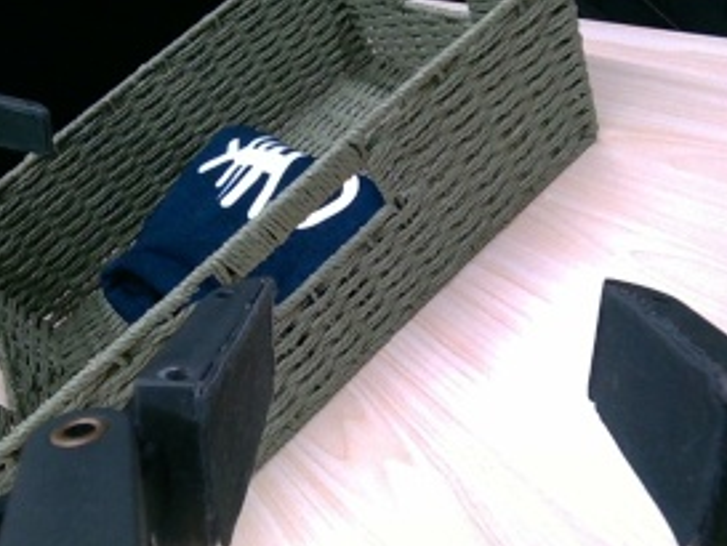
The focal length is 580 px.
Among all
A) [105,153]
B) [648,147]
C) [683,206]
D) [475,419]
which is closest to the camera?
[475,419]

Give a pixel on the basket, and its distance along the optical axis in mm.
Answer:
(454,102), 295 mm

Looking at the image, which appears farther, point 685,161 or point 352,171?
point 685,161

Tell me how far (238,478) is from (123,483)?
0.025 metres

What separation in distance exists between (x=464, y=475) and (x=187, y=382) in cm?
23.6

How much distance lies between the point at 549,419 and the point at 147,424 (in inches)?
9.53

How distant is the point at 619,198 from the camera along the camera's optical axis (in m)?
0.337

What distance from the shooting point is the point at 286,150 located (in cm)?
39.5

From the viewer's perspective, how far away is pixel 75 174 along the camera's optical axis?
447mm

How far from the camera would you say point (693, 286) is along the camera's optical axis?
28.4 cm

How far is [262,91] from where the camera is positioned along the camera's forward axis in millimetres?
505

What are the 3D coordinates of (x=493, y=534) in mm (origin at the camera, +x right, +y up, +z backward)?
(58, -116, -254)

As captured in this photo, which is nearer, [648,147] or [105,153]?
[648,147]

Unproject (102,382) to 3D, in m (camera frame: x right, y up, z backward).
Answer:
(-0.112, -0.047, -0.251)

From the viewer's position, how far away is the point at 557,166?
36.2 centimetres

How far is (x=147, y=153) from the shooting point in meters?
0.471

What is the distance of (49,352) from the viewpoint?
445mm

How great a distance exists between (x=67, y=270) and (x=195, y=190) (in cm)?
13.8
